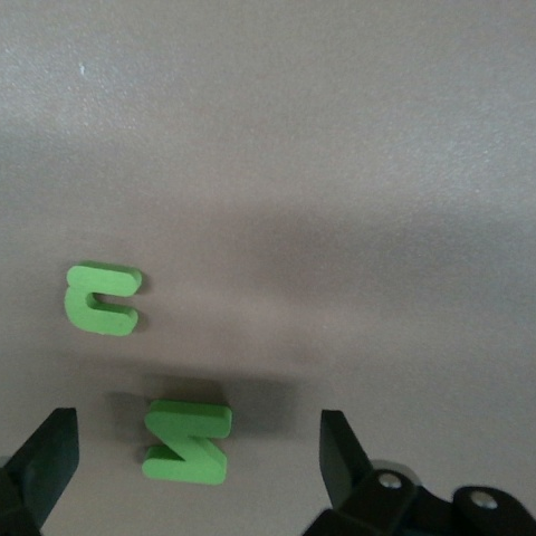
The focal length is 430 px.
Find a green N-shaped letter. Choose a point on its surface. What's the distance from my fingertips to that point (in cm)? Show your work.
Where the fingertips would meet: pixel (198, 436), depth ≈ 16.4 cm
Green N-shaped letter: pixel (189, 458), depth ≈ 16.2 cm
Ahead = object depth - fingertip depth = 16.2 - 16.4 = -0.2 cm
Right of the fingertips ≈ -0.3 cm
Down from the fingertips ≈ 0.7 cm
Total distance = √(ahead² + right² + down²) = √((-0.2)² + (-0.3)² + 0.7²) = 0.8 cm
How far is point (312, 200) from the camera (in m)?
0.146
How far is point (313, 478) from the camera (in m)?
0.172
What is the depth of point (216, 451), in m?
0.166
